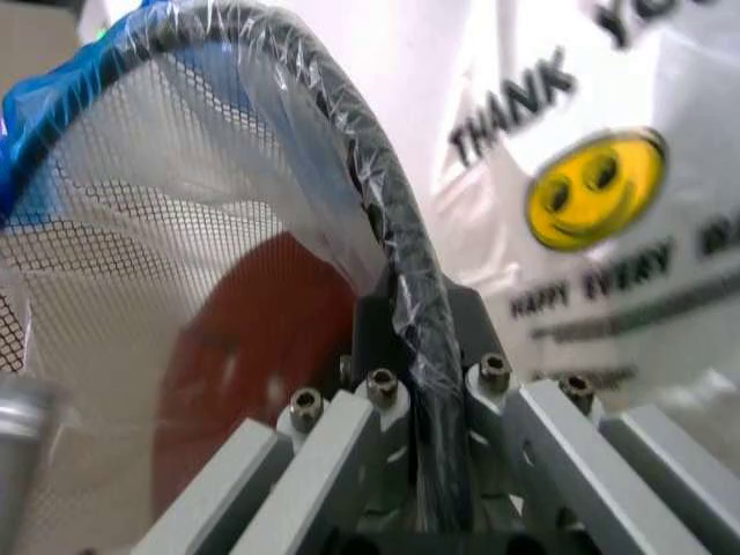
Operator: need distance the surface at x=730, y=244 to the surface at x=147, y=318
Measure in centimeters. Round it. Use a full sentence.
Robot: The straight-line distance between the surface at x=730, y=244 and the surface at x=147, y=318 is 37 cm.
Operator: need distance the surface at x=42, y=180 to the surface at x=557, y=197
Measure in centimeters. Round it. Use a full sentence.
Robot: The straight-line distance between the surface at x=42, y=180 and the surface at x=557, y=197 is 35 cm.
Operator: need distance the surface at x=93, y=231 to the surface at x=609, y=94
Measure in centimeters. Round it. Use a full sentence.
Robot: The straight-line distance between the surface at x=93, y=231 and the surface at x=609, y=94 is 35 cm.
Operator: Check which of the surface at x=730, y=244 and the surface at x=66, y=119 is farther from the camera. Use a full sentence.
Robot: Comparing the surface at x=66, y=119 and the surface at x=730, y=244, the more distant object is the surface at x=730, y=244.
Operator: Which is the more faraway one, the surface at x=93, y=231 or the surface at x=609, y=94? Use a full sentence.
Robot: Looking at the surface at x=93, y=231 and the surface at x=609, y=94, the one further back is the surface at x=609, y=94.
